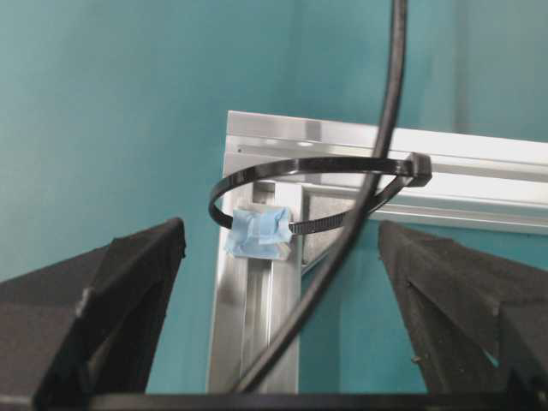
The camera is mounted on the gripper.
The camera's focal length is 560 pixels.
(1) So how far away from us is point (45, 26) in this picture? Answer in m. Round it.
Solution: 0.25 m.
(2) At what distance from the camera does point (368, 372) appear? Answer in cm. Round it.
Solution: 21 cm.
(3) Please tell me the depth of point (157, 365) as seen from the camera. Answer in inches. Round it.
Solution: 8 in.
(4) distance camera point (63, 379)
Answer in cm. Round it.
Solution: 7 cm.
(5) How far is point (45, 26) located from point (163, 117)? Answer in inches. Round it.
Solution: 3 in.
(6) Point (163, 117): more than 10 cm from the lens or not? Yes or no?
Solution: Yes.
